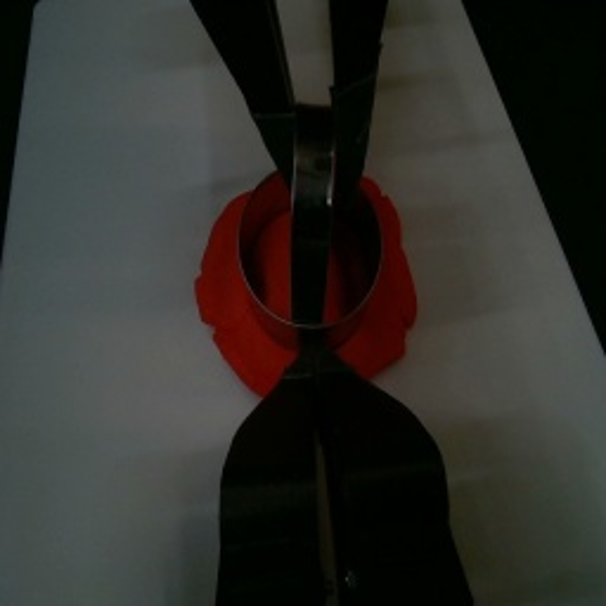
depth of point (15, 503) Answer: 0.145m
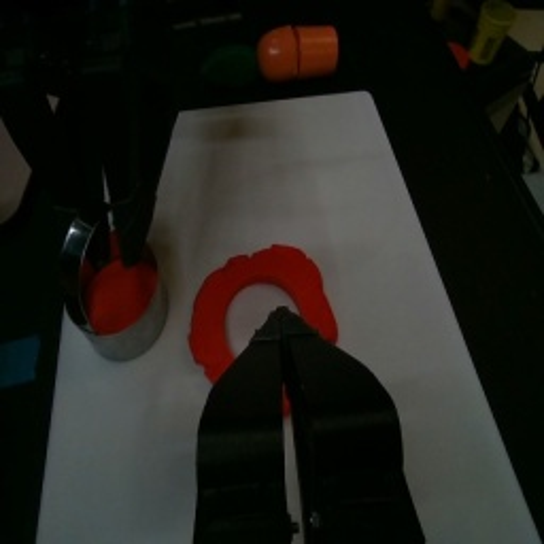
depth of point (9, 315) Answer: 0.226m
